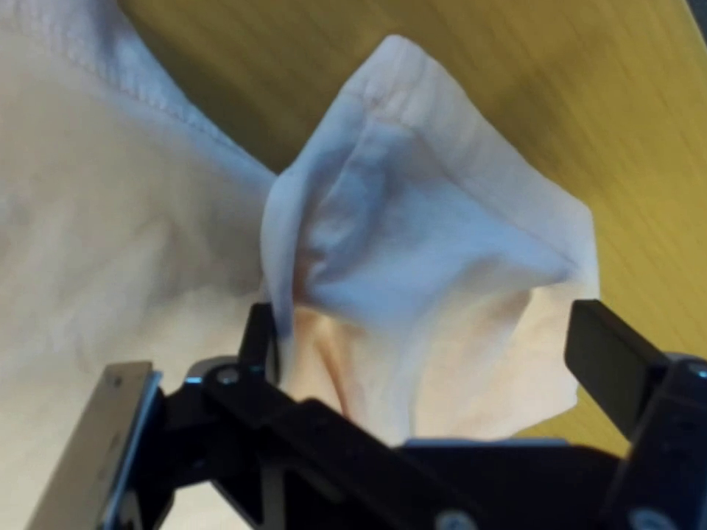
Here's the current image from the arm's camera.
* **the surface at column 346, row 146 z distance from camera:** 146 millimetres
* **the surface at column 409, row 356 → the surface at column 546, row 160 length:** 79 millimetres
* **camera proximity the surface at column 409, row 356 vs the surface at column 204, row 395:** the surface at column 204, row 395
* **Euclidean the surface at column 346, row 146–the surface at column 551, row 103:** 70 millimetres
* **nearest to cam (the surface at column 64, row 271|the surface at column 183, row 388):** the surface at column 183, row 388
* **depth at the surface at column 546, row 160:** 180 millimetres
